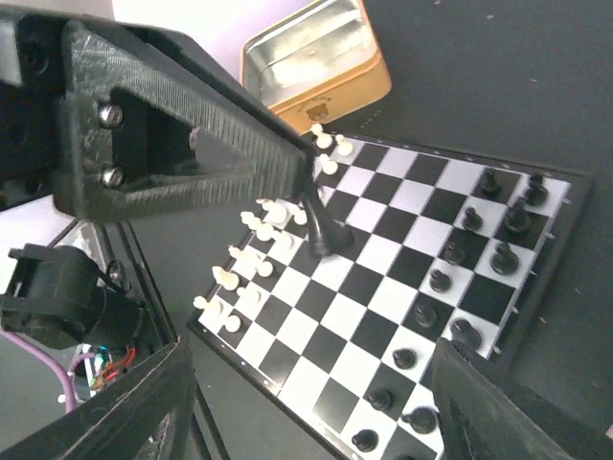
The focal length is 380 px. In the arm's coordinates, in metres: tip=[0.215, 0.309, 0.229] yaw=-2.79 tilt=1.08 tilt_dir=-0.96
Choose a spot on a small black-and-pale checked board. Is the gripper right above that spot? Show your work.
Small black-and-pale checked board: at (313, 345)
Spot straight below the gripper: (443, 427)
Error right in the picture ≈ -0.097 m
Error up in the picture ≈ 0.067 m
Picture right, in the arm's axes = (cos(yaw), sin(yaw)) = (cos(-2.79), sin(-2.79)) = (-0.939, -0.344)
Picture up, in the arm's axes = (-sin(yaw), cos(yaw)) = (0.344, -0.939)
Move = error right · picture right + error up · picture up = -0.097 · (-0.939, -0.344) + 0.067 · (0.344, -0.939) = (0.114, -0.030) m
Goal = tip + move = (0.215, 0.309) + (0.114, -0.030) = (0.329, 0.279) m
Length of the move = √(0.114² + (-0.030)²) = 0.118 m
Lined up (within 0.02 m)? 0.118 ≥ 0.02, so no
